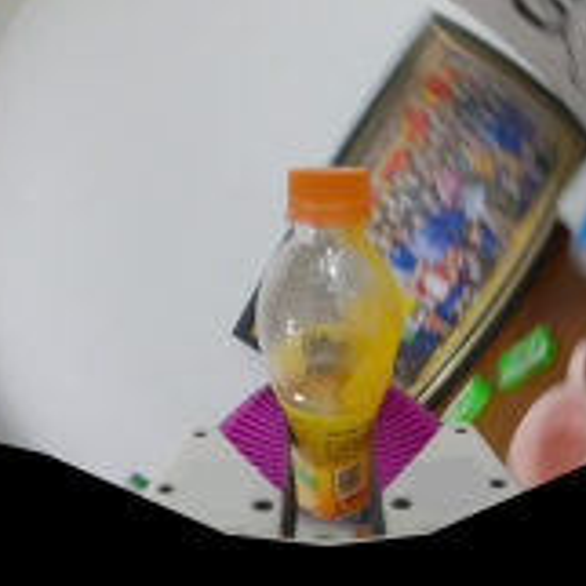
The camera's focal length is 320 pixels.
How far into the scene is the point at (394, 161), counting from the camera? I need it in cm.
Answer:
40.1
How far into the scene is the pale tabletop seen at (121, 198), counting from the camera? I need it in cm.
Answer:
53.5
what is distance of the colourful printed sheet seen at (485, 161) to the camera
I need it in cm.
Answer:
35.9
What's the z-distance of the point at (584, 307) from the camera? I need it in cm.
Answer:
26.1
